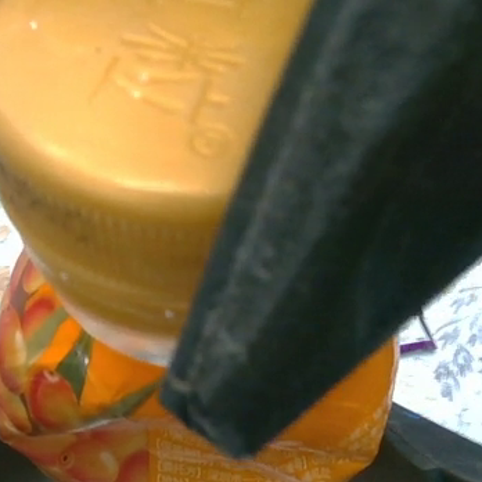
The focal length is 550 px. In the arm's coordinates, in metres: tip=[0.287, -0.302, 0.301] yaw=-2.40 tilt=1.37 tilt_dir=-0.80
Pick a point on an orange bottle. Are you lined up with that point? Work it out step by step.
Orange bottle: at (123, 81)
Where the gripper would land if lowered vertically: (193, 369)
Gap right in the image ≈ 0.011 m, after correcting for the viewing angle (in raw pixels, the point is left of the landing spot)
Gap up in the image ≈ -0.019 m, after correcting for the viewing angle (in raw pixels, the point is above the landing spot)
Image right, in the arm's axes = (cos(yaw), sin(yaw)) = (cos(-2.40), sin(-2.40)) = (-0.737, -0.675)
Image up, in the arm's axes = (-sin(yaw), cos(yaw)) = (0.675, -0.737)
Move = gap right * image right + gap up * image up = 0.011 * (-0.737, -0.675) + (-0.019) * (0.675, -0.737) = (-0.021, 0.007) m
Goal = tip + move = (0.287, -0.302) + (-0.021, 0.007) = (0.266, -0.295) m
Length of the move = sqrt((-0.021)^2 + 0.007^2) = 0.022 m
Lined up (within 0.02 m)? 0.022 >= 0.02, so no
